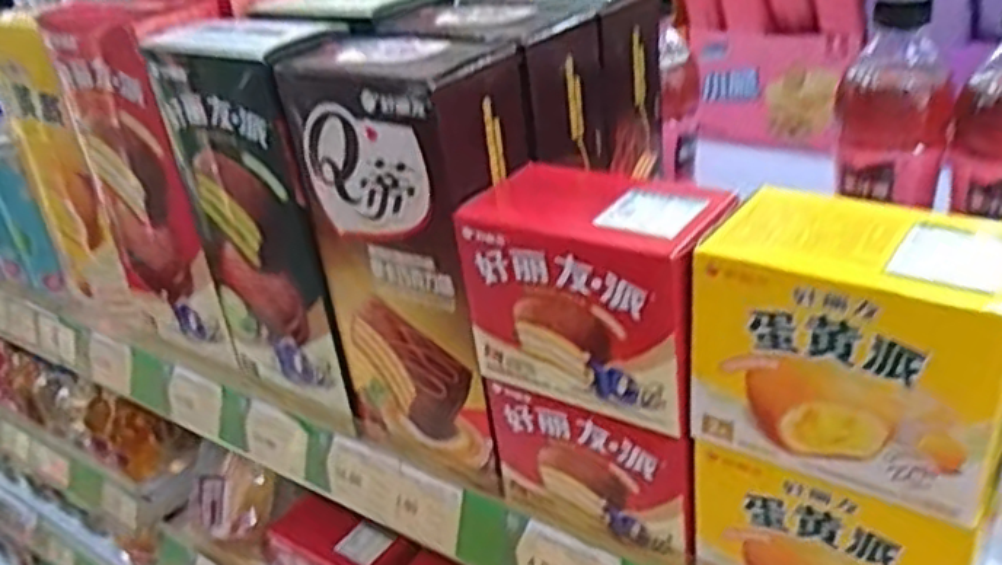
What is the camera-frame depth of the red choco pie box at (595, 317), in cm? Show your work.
Edge pixels: (458, 254), (689, 306)
Real span across the line of sight: about 10.5 cm
Span in the image = sqrt((689 - 458)^2 + (306 - 254)^2) = 237 px
Focal length: about 880 px
Distance = focal length * real span / span in the image = 880 * 10.5 / 237 = 39.0 cm
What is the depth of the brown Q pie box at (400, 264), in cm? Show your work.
Edge pixels: (412, 37), (412, 455)
Real span across the line of sight: about 21.8 cm
Span in the image = 455 - 37 = 418 px
Distance = focal length * real span / span in the image = 880 * 21.8 / 418 = 45.9 cm
